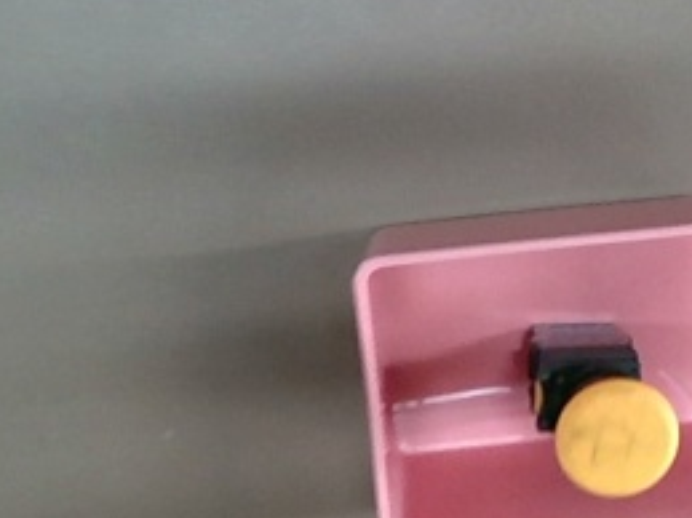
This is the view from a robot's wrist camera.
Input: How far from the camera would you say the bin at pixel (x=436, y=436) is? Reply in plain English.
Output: In this image, the depth of the bin at pixel (x=436, y=436) is roughly 16.0 inches.
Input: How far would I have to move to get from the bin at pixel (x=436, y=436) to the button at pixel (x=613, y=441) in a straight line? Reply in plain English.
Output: The straight-line distance between the bin at pixel (x=436, y=436) and the button at pixel (x=613, y=441) is 3.9 inches.
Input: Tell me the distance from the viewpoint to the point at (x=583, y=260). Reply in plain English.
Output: The depth of the point at (x=583, y=260) is 15.4 inches.
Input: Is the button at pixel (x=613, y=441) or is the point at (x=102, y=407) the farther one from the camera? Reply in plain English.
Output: Of the pair the button at pixel (x=613, y=441) and the point at (x=102, y=407), the one farther out is the point at (x=102, y=407).
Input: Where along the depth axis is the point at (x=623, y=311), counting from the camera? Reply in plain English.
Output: The point at (x=623, y=311) lies at roughly 15.6 inches from the camera.
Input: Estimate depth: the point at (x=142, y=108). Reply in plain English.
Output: The distance between the lens and the point at (x=142, y=108) is 14.7 inches.
